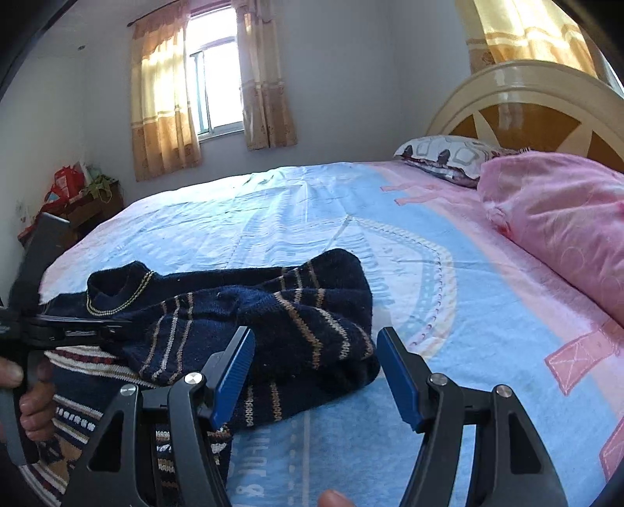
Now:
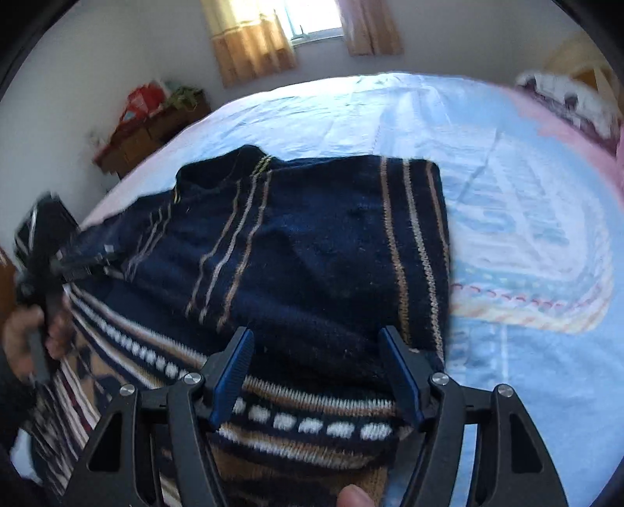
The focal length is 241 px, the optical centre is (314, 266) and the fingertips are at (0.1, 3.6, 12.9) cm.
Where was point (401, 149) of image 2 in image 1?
[252, 256]
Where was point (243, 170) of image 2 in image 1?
[134, 282]
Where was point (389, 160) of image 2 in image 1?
[236, 270]
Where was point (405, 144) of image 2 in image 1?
[258, 250]
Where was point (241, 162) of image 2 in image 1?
[132, 276]
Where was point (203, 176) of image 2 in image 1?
[107, 284]
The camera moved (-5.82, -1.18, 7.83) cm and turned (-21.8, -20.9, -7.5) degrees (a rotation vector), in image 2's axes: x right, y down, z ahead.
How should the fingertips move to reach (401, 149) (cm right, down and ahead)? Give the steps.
In image 1: (252, 256)
Lens distortion: too large to triangulate
Depth by eye ~ 25.1 cm
Right of the camera ~ 10.4 cm
Down from the camera ~ -14.0 cm
From the fingertips = (right, down, depth) - fingertips = (10.4, -14.0, 25.1) - (0.1, 3.6, 12.9) = (10.3, -17.6, 12.2) cm
Between the fingers? no
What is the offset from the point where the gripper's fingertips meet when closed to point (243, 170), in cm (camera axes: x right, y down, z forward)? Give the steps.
In image 1: (134, 282)
Lens distortion: too large to triangulate
Depth by eye ~ 23.7 cm
Right of the camera ~ -7.6 cm
Down from the camera ~ -10.4 cm
From the fingertips = (right, down, depth) - fingertips = (-7.6, -10.4, 23.7) - (0.1, 3.6, 12.9) = (-7.7, -14.0, 10.8) cm
Between the fingers? no
